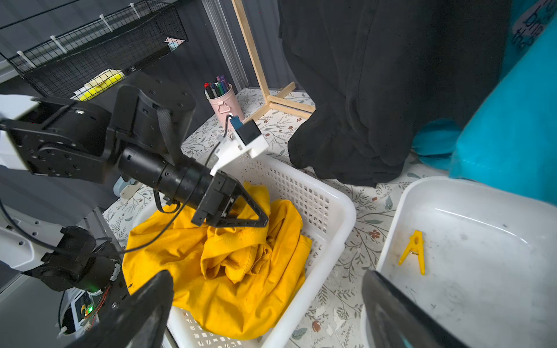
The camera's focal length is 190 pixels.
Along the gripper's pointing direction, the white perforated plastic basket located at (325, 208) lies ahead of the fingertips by 0.195 metres.
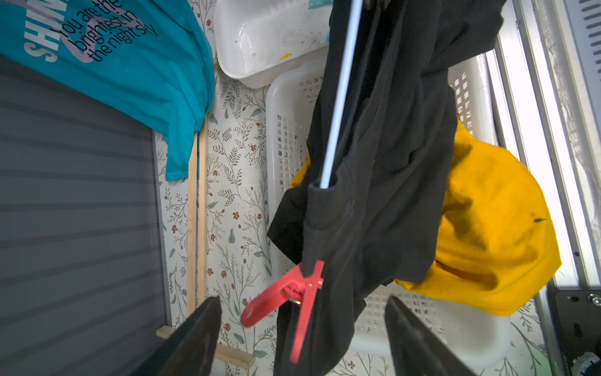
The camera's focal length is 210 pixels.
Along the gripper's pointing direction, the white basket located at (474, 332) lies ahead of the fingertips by 0.074 metres.
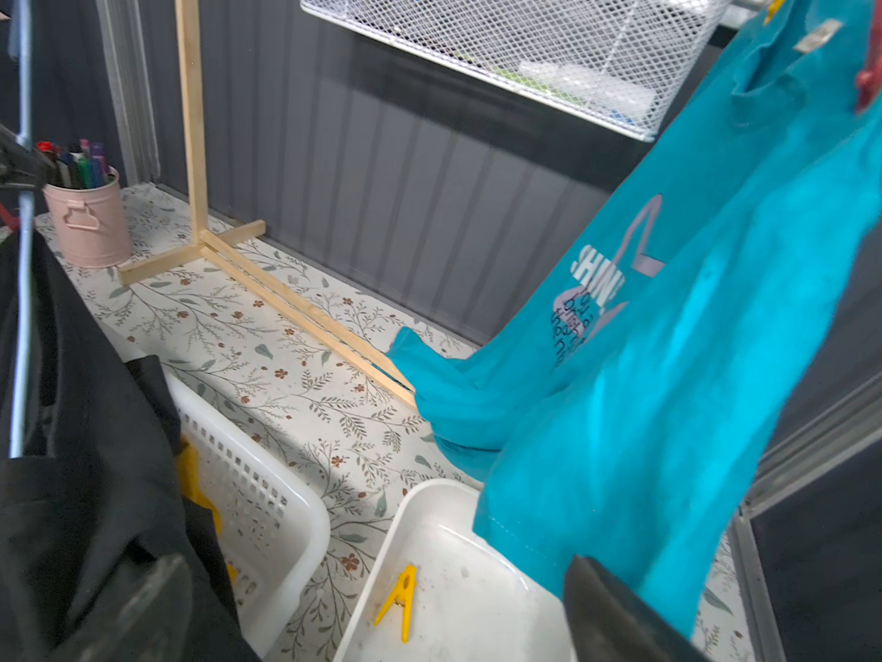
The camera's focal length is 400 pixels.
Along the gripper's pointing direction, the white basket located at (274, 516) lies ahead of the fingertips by 0.182 metres.
